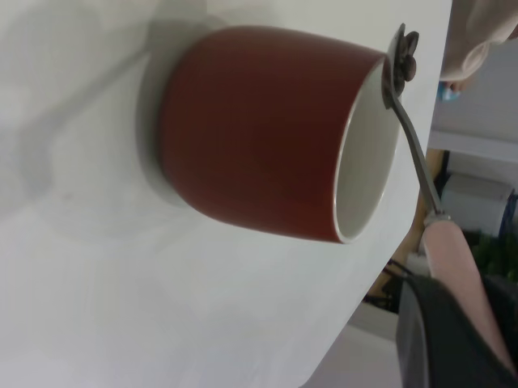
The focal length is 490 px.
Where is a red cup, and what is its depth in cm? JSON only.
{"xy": [278, 137], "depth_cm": 18.8}
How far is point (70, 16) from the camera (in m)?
0.174
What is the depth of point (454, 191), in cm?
434.8
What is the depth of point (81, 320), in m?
0.215
